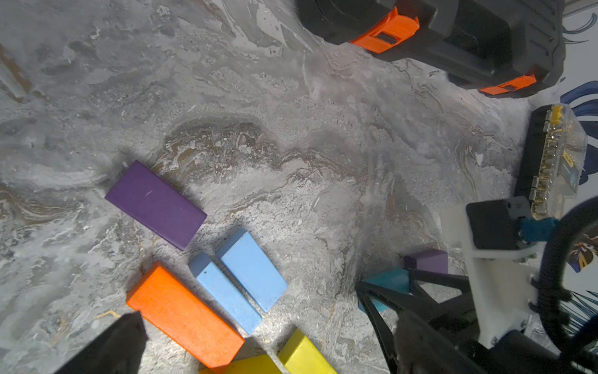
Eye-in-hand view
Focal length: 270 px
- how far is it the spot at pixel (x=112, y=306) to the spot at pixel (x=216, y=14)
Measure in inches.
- 8.5 inches
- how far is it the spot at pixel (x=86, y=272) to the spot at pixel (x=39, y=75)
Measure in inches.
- 4.6 inches
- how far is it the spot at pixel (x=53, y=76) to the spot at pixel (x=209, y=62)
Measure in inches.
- 4.0 inches
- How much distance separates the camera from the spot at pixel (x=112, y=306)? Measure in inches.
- 6.6 inches
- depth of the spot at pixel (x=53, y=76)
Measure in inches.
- 5.8 inches
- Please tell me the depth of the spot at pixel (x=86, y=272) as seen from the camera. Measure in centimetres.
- 15.9 centimetres
